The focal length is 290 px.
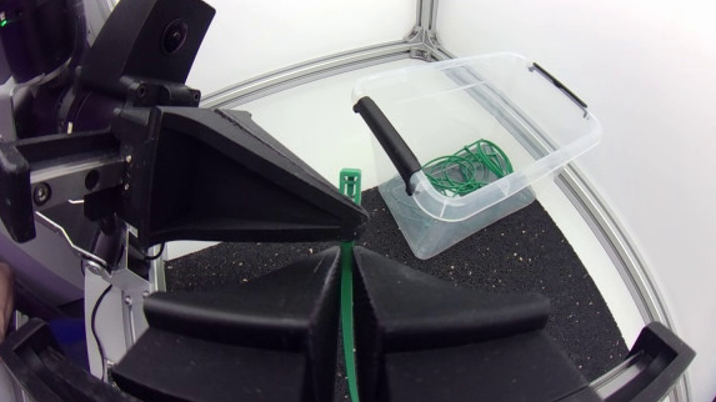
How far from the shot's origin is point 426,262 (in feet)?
1.184

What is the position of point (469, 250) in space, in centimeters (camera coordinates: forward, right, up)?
(36.6, 15.2, -7.0)

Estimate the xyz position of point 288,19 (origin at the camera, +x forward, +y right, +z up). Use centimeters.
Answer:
(51.2, -15.1, 39.3)

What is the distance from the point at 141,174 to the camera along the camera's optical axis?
0.303ft

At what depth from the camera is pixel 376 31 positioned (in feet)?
2.030

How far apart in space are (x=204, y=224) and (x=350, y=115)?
47.2cm

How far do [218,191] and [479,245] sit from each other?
35.1 cm

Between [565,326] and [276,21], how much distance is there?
0.762 metres

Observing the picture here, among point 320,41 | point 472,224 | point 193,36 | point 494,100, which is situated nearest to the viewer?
point 193,36

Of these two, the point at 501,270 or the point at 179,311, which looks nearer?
the point at 179,311

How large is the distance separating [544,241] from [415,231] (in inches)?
8.75

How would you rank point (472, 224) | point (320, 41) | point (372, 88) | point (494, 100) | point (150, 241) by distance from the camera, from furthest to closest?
point (320, 41) → point (494, 100) → point (472, 224) → point (372, 88) → point (150, 241)

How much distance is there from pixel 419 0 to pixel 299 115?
430 millimetres

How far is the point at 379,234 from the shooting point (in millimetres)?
389

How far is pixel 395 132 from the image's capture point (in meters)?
0.239

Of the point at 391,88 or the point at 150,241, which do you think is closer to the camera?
the point at 150,241

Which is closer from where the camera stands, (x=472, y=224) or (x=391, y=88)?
(x=391, y=88)

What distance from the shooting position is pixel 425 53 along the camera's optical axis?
64.9 cm

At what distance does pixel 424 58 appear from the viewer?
664mm

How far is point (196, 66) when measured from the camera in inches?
19.88

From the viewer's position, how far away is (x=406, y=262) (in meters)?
0.362

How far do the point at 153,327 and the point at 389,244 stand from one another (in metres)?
0.352

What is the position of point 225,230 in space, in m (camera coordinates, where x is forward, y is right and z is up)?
(0.111, -0.056, -0.013)
